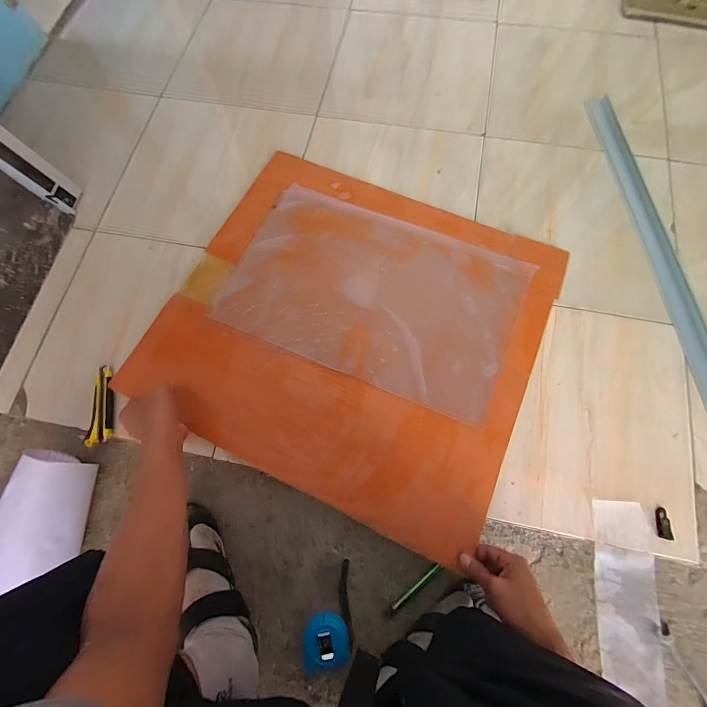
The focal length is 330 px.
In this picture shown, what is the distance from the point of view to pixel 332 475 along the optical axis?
1.730 feet

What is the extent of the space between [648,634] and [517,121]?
99.1 cm

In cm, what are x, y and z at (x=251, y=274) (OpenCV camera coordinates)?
(-19.5, -15.0, 62.8)

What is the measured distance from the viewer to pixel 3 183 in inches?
23.22

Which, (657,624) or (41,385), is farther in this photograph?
(41,385)

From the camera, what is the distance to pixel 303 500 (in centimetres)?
55.8

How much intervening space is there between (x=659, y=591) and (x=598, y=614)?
0.100 metres

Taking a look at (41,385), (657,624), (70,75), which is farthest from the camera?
(70,75)

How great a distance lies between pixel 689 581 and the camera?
1.656 ft

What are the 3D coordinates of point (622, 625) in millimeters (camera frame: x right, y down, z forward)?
(407, 413, 498)

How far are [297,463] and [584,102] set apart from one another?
1.003m

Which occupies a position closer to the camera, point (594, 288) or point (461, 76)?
point (594, 288)

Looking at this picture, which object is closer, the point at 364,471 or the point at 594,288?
the point at 364,471

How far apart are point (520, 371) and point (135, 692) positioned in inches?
23.70

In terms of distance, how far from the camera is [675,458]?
541mm

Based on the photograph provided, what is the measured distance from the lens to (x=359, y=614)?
1.700 feet

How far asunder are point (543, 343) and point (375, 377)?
12.34 inches

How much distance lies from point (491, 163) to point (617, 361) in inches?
19.13

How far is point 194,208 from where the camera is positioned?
718 millimetres

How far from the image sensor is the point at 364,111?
776mm

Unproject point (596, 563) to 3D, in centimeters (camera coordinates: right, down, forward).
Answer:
(38.2, 33.0, 51.7)

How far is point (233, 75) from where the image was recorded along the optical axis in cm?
81.0

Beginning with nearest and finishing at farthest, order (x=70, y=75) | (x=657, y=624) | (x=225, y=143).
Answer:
(x=657, y=624) < (x=225, y=143) < (x=70, y=75)
